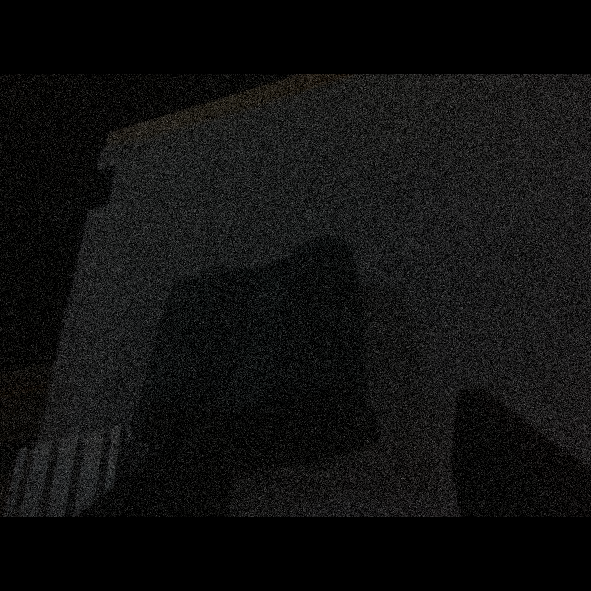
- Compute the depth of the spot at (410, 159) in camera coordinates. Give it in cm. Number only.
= 45.2
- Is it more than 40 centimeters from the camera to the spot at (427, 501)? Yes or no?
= No
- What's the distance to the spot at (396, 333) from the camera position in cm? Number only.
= 34.0
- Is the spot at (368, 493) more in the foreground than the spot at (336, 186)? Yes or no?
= Yes
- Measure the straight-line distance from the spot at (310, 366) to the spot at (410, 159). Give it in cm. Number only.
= 24.2
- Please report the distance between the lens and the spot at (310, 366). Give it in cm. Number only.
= 27.6
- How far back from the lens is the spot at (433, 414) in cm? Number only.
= 29.7
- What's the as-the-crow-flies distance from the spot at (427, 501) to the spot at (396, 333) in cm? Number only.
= 10.4
